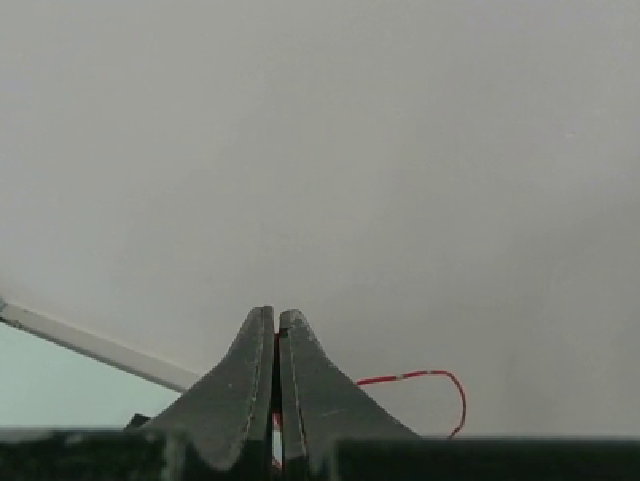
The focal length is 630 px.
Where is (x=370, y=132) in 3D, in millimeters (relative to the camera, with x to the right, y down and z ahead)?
(29, -64, 374)

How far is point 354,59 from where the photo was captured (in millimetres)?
344

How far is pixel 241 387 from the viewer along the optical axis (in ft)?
0.304

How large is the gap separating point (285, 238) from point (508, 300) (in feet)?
0.541

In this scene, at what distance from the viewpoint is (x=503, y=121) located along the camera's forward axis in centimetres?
33.3

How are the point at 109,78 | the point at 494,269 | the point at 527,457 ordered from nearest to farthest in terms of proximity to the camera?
1. the point at 527,457
2. the point at 494,269
3. the point at 109,78

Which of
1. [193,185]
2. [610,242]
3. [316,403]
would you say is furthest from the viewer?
[193,185]

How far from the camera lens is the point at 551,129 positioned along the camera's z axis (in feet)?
1.068

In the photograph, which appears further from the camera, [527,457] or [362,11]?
[362,11]

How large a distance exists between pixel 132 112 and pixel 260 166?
0.346 ft

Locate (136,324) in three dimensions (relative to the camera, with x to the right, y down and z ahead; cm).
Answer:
(-21.0, 9.5, 69.8)

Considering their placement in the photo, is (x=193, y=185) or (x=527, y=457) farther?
(x=193, y=185)

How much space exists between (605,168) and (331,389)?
0.924ft

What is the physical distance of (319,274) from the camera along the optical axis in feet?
1.594

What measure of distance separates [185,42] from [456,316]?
10.33 inches

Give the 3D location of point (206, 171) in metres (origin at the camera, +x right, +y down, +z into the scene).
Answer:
(-0.085, -0.051, 0.458)

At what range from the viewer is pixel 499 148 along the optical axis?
345 millimetres

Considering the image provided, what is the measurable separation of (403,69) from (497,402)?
29.3cm

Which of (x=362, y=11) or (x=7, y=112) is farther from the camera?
(x=7, y=112)

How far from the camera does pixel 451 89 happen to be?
0.333 m

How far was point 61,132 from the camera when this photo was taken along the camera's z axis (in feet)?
1.650

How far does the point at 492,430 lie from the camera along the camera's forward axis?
53.3cm

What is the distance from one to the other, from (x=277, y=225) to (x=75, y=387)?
39.1cm
